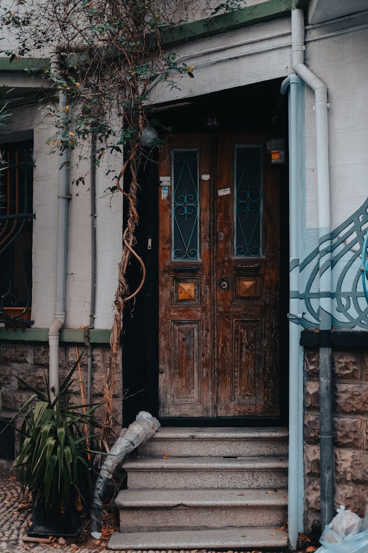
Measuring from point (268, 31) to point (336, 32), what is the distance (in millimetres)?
588

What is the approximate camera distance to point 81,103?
5168 millimetres

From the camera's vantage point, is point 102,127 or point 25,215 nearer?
point 102,127

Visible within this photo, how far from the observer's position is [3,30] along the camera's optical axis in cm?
559

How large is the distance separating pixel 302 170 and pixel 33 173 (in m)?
2.90

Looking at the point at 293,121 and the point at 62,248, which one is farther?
the point at 62,248

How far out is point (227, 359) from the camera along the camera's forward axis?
5.11m

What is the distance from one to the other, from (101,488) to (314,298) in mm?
2250

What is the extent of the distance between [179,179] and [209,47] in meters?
1.21

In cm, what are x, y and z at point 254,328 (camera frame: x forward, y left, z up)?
(509, -66, -49)

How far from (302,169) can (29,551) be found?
351 centimetres

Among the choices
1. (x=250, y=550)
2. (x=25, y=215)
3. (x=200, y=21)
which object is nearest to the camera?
(x=250, y=550)

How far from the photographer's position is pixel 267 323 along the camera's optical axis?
5059 mm

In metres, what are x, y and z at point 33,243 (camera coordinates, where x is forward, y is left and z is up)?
(5.47, 1.53, 0.33)

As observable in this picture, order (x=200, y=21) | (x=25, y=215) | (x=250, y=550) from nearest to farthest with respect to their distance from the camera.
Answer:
(x=250, y=550) < (x=200, y=21) < (x=25, y=215)

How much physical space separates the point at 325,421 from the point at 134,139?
2765 mm

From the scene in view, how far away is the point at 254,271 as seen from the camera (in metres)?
5.09

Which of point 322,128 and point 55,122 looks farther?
point 55,122

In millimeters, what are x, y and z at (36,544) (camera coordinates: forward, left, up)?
(4078, 1119, -2023)

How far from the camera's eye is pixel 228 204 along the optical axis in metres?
5.15

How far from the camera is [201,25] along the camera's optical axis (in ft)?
15.1

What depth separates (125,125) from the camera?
15.9ft

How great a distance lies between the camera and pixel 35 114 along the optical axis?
5566 mm
